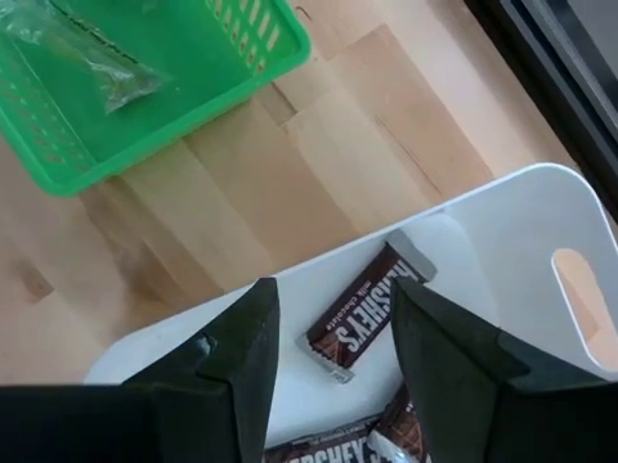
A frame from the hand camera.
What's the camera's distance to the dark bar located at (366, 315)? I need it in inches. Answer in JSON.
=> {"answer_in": 8}
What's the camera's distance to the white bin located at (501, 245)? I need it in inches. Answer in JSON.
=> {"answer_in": 8}
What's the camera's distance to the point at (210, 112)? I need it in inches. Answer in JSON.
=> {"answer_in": 6}
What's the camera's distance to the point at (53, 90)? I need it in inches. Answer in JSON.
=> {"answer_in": 7}
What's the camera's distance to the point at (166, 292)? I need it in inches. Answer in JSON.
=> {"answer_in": 8}
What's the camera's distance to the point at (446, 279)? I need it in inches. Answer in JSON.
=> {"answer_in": 9}
